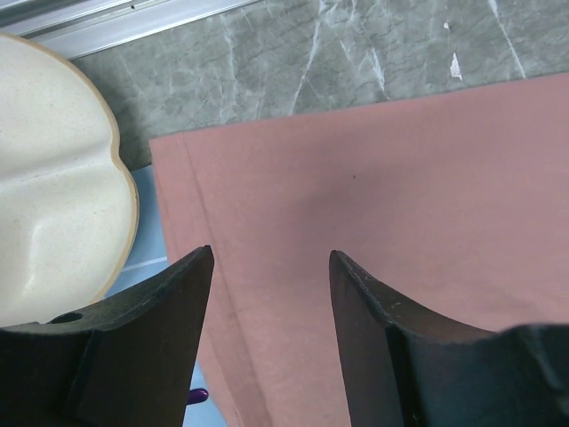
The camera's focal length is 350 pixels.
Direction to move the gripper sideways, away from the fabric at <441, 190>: left.
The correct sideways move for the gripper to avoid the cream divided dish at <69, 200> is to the right.
